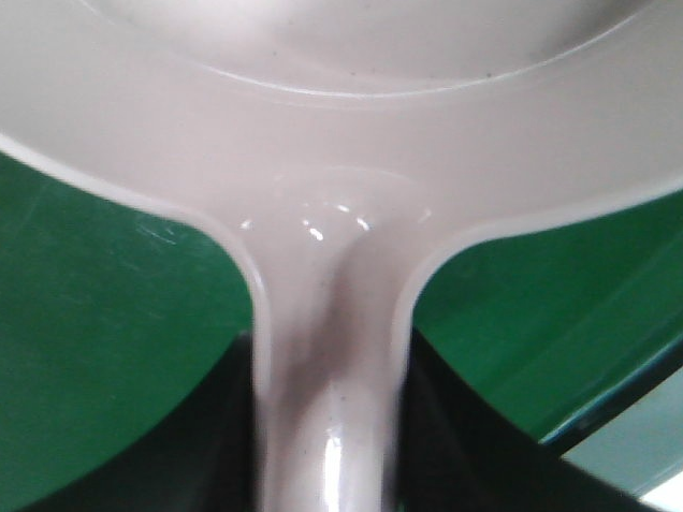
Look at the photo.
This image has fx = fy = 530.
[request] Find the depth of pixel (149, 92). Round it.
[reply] Approximately 12 cm.
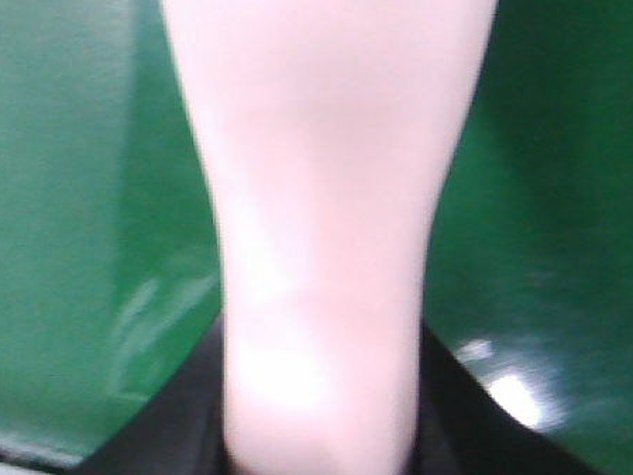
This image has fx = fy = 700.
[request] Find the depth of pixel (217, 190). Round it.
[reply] Approximately 9 cm.
